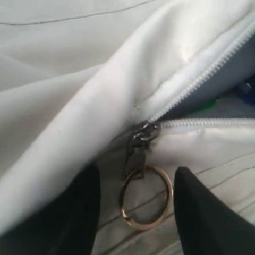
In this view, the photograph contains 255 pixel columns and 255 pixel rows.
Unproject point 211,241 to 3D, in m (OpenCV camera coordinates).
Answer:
(0.021, 0.029, 0.068)

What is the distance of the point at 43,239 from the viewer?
6.7 centimetres

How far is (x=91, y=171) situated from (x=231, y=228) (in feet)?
0.19

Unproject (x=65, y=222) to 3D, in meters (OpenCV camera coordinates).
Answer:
(-0.018, 0.027, 0.076)

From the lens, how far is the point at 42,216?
0.08m

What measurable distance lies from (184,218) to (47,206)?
0.164 ft

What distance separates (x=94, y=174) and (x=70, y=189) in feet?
0.06

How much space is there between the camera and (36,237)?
68mm

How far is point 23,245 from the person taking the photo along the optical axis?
0.212ft

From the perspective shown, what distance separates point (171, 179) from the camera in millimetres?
152

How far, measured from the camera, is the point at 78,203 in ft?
0.28

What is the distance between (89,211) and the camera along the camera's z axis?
96 millimetres

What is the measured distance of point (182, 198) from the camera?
3.99 inches

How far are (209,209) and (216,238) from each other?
0.60 inches

